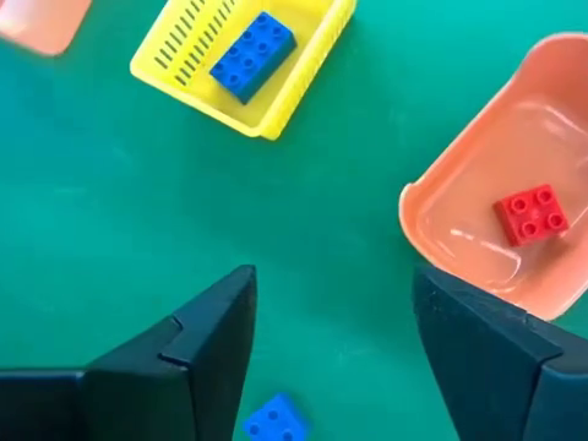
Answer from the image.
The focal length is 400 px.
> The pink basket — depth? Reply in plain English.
About 0.268 metres from the camera.
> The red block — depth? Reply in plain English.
About 0.254 metres from the camera.
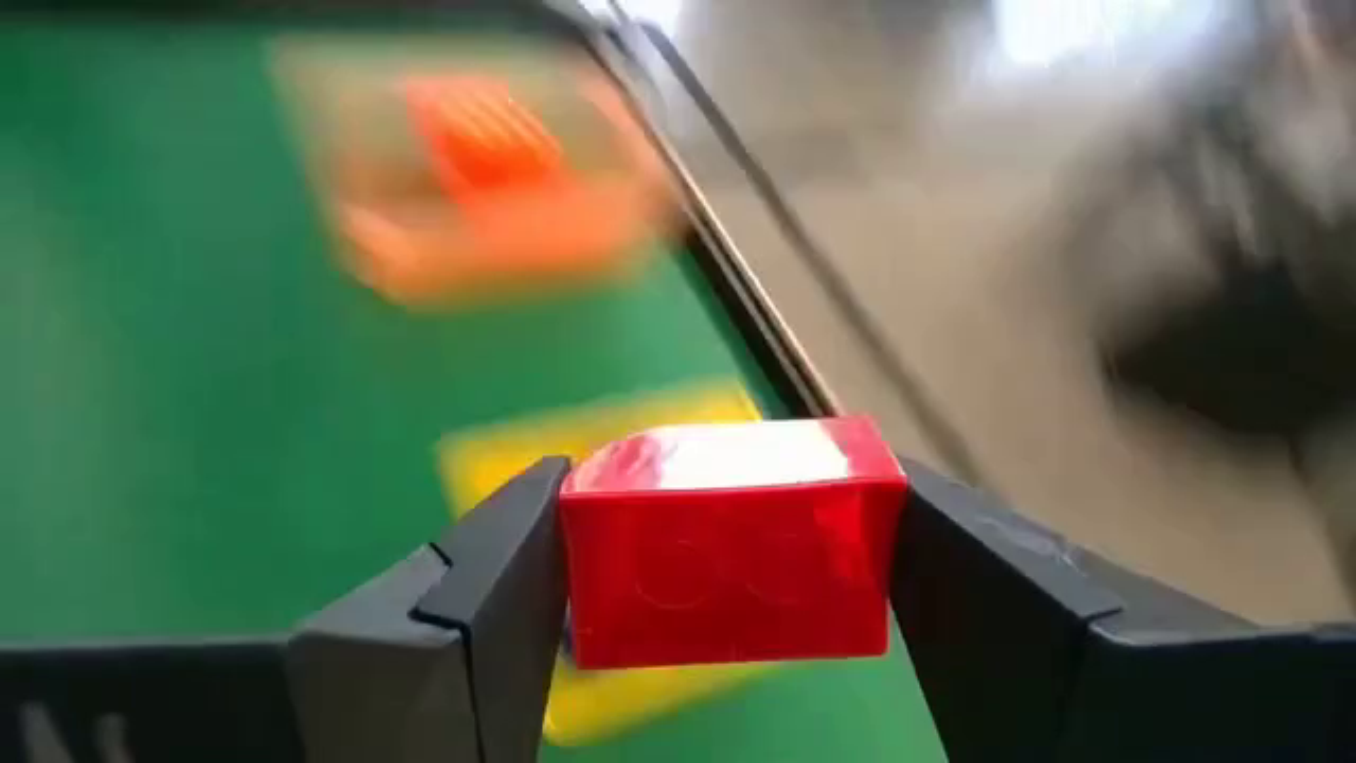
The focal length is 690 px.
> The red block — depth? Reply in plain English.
About 0.091 metres from the camera.
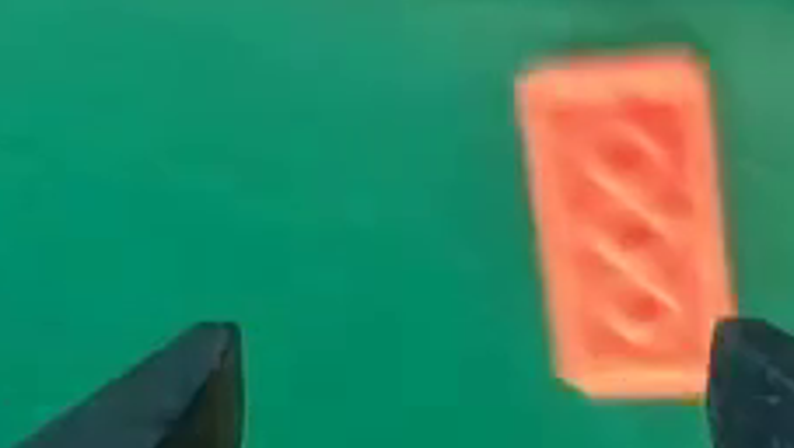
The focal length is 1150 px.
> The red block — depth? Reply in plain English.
About 0.236 metres from the camera.
